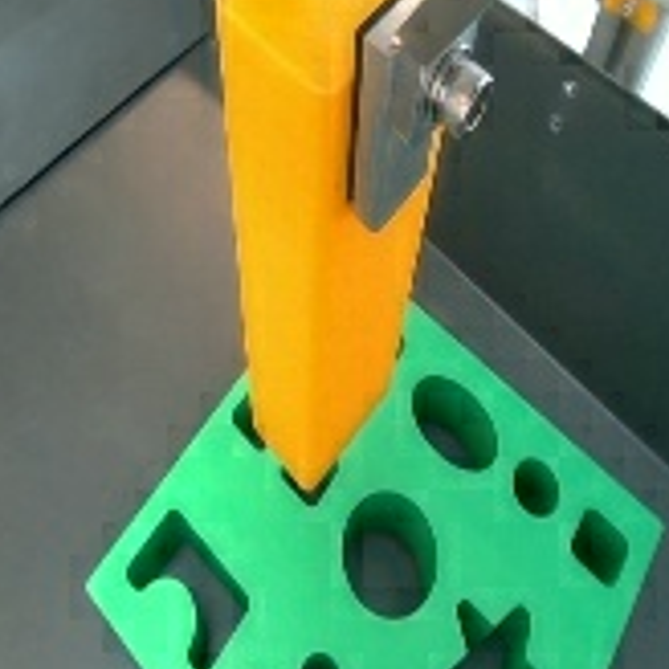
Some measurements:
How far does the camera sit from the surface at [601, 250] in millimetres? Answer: 412 mm, roughly.
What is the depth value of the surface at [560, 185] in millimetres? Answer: 416 mm or so.
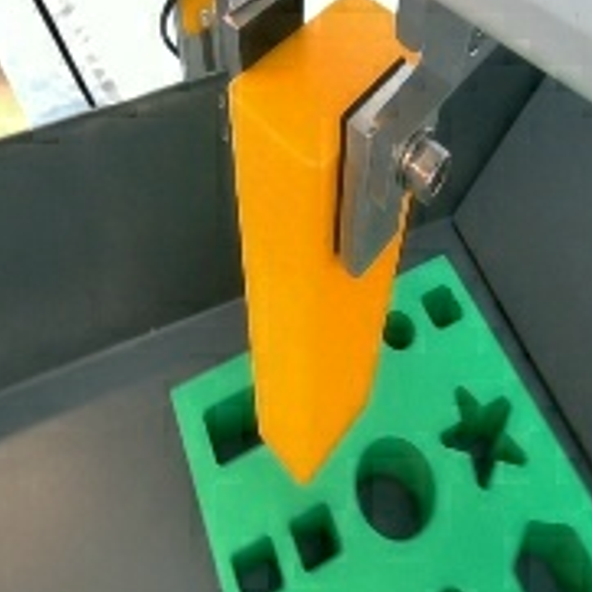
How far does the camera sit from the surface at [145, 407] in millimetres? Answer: 403 mm, roughly.
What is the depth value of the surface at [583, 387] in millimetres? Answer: 389 mm or so.
